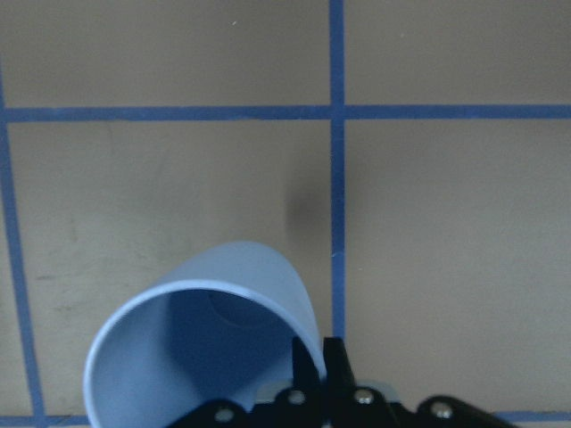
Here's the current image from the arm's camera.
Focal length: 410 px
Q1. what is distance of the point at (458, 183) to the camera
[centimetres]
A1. 29.5 cm

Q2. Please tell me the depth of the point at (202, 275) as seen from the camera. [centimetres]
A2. 14.7 cm

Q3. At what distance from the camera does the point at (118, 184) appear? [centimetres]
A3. 29.5 cm

